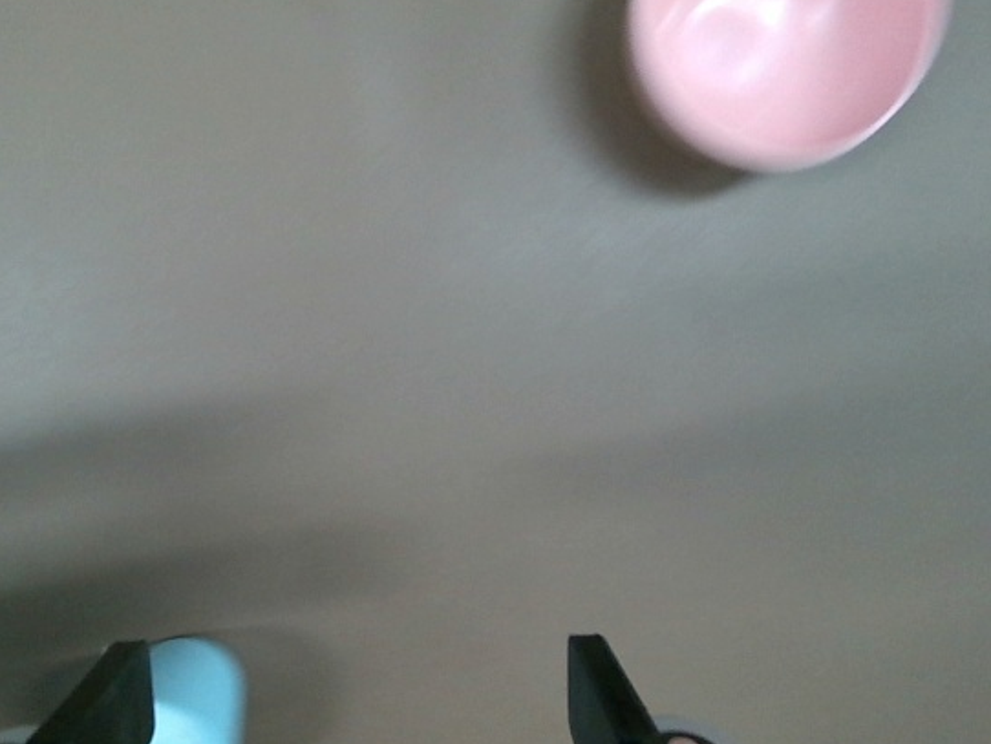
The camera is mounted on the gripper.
Q: 30 cm forward along the gripper axis — would that still leave it short of the pink bowl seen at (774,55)? Answer in JSON.
A: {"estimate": false}
Q: What is the lateral distance, with direction, from the gripper tips to the pink bowl? Measure in cm. Answer in JSON. Use signs: + is right.
A: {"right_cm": 18.9}
Q: In the eye-in-hand camera, how far vertically is the pink bowl from the gripper's approach line? Measure in cm. Answer in JSON. Positive means down.
A: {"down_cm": -19.9}
